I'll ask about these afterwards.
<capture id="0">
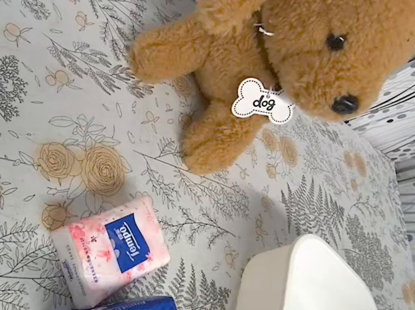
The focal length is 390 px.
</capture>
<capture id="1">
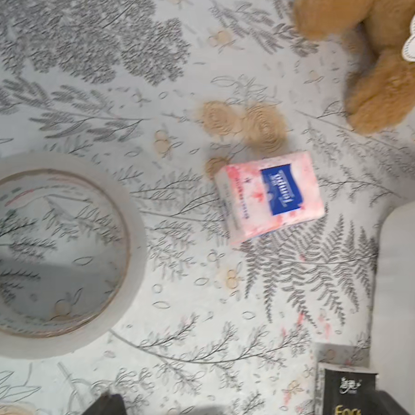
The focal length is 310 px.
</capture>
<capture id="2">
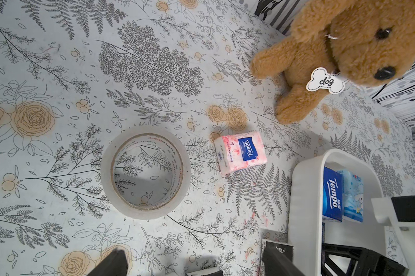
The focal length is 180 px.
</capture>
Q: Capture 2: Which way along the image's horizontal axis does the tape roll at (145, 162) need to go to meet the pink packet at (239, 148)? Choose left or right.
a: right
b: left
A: a
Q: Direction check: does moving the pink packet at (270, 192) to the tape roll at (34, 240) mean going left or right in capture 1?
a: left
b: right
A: a
